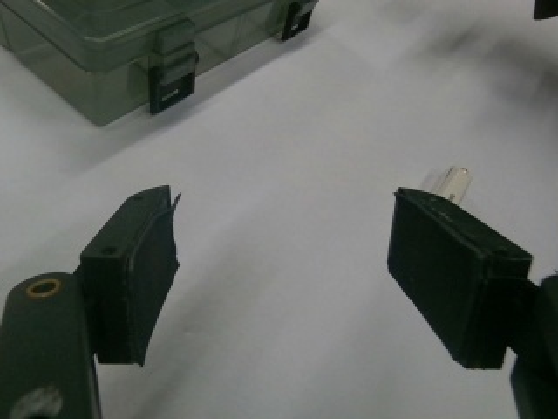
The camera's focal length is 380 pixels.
<question>How far is the spot at pixel <381, 138> from the spot at pixel <30, 28>? Measure in metres. Roughly is fine.</question>
<answer>roughly 0.19 meters</answer>
<question>How far is the spot at pixel <520, 75> from the spot at pixel <243, 96>? Measure in metres. Roughly is fine.</question>
<answer>roughly 0.26 meters</answer>
<question>How far is the spot at pixel <323, 267> from the spot at pixel <168, 63>? Measure in metres. Roughly is fine.</question>
<answer>roughly 0.11 meters</answer>
<question>what depth is the spot at pixel <381, 138> at
Measure in metres. Roughly is fine.</question>
<answer>roughly 0.23 meters</answer>
<question>Estimate the camera's range to the spot at pixel <168, 63>. Measure in metres. Roughly is fine.</question>
<answer>roughly 0.16 meters</answer>
<question>How far back from the lens is the spot at pixel <30, 28>? Measure in metres. Roughly is fine.</question>
<answer>roughly 0.15 meters</answer>
<question>Would you say the spot at pixel <190, 142> is behind the spot at pixel <520, 75>, depth-wise, from the camera's view?</question>
<answer>nope</answer>
